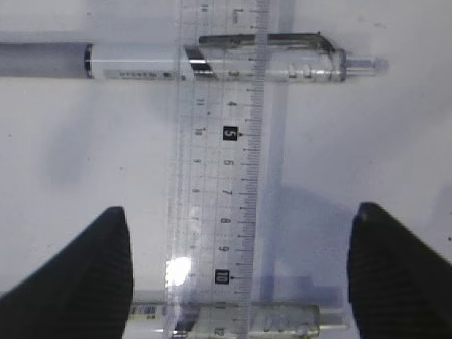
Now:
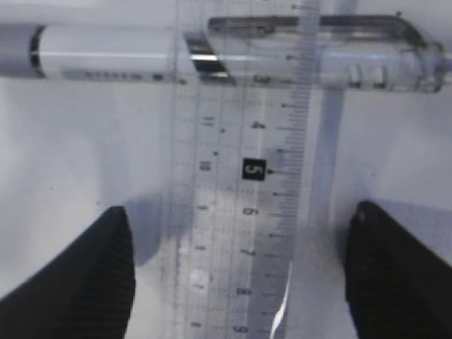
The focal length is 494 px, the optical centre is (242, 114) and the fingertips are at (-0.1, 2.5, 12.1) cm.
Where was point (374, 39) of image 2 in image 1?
[303, 48]
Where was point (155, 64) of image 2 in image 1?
[166, 65]
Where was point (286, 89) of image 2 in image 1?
[249, 79]
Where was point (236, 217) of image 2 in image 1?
[219, 167]
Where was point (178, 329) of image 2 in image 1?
[180, 251]
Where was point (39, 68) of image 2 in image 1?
[90, 70]
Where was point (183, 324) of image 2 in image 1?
[184, 247]
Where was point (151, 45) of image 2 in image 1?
[163, 54]
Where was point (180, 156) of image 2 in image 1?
[181, 126]
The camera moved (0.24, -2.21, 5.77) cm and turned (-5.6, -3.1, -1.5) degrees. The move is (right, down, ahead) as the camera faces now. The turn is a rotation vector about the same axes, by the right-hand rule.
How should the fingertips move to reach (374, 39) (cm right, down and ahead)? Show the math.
In image 1: (303, 48)
Lens distortion: small
Without the rotation = (303, 48) rotated by (5.6, 3.1, 1.5) degrees = (334, -1)
Parallax in x = 334 - 374 = -40 px
Pixels from centre = 334 - 242 = 92 px
Depth = (focal length * move right - pixels from centre * move ahead) / parallax = (494 * 0.24 - 92 * 5.77) / (-40) = (118.56 - 530.84) / (-40) = -412.28 / (-40) = 10.3 cm
Right of the camera = (x - centre x) * depth / focal length = (374 - 242) * 10.3 / 494 = 2.8 cm
Down from the camera = (y - centre y) * depth / focal length = (39 - 114) * 10.3 / 494 = -1.6 cm
From the fingertips = (right, down, depth) - fingertips = (2.8, -1.6, 10.3) - (-0.1, 2.5, 12.1) = (2.9, -4.1, -1.8) cm
Would the fingertips close on that exact spot? no
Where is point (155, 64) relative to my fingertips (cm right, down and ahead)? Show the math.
In image 1: (166, 65)
Lens distortion: small
Without the rotation = (166, 65) rotated by (5.6, 3.1, 1.5) degrees = (194, 14)
Parallax in y = 14 - 64 = -50 px
Pixels from centre = 14 - 114 = -100 px
Depth = (focal length * move down - pixels from centre * move ahead) / parallax = (494 * (-2.21) - (-100) * 5.77) / (-50) = (-1091.74 - (-577)) / (-50) = -514.74 / (-50) = 10.3 cm
Right of the camera = (x - centre x) * depth / focal length = (155 - 242) * 10.3 / 494 = -1.8 cm
Down from the camera = (y - centre y) * depth / focal length = (64 - 114) * 10.3 / 494 = -1.0 cm
From the fingertips = (right, down, depth) - fingertips = (-1.8, -1.0, 10.3) - (-0.1, 2.5, 12.1) = (-1.7, -3.5, -1.8) cm
Would the fingertips close on that exact spot? no
